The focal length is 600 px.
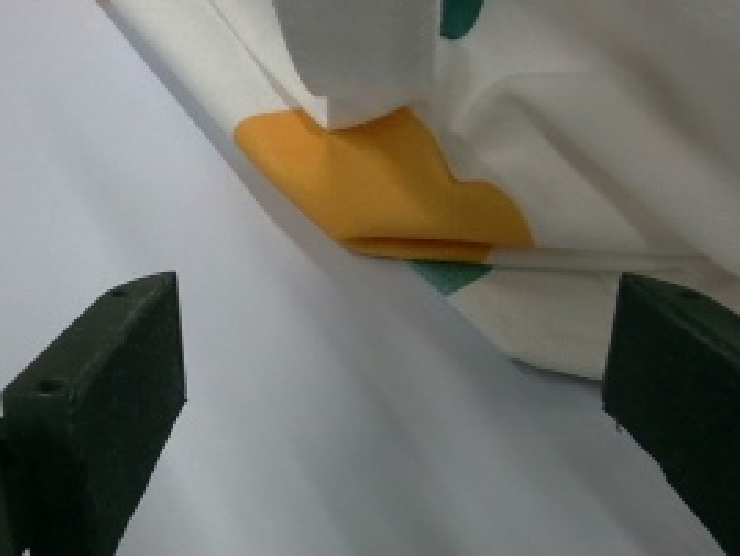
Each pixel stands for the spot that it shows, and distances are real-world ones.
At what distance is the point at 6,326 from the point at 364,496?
0.099 meters

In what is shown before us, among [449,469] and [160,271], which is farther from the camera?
[160,271]

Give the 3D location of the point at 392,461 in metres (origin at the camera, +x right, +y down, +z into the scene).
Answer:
(0.005, 0.042, 0.139)

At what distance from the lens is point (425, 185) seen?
0.147m

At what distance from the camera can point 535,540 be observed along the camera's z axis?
0.132 metres

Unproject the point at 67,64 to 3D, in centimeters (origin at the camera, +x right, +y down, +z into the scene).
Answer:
(-10.6, -7.5, 20.3)

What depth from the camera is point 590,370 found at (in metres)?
0.150

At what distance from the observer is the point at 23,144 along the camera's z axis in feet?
0.593

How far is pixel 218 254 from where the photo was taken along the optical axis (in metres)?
0.164

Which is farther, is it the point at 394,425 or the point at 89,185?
the point at 89,185

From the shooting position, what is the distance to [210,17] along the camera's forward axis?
0.188m

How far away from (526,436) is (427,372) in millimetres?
28

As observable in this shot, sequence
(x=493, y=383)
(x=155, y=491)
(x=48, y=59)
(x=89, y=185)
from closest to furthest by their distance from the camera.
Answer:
(x=155, y=491), (x=493, y=383), (x=89, y=185), (x=48, y=59)

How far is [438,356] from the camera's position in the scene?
0.506 ft

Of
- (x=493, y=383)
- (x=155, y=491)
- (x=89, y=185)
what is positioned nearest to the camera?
(x=155, y=491)

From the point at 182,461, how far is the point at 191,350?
2.8 centimetres

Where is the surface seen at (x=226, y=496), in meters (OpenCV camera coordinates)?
(-0.032, 0.048, 0.131)

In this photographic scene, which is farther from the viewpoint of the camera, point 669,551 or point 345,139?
point 345,139

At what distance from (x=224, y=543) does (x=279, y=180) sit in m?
0.092

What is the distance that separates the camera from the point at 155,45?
7.76 inches

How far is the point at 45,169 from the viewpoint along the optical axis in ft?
0.578

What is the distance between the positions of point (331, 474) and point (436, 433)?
2.7cm

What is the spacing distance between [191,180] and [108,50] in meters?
0.072
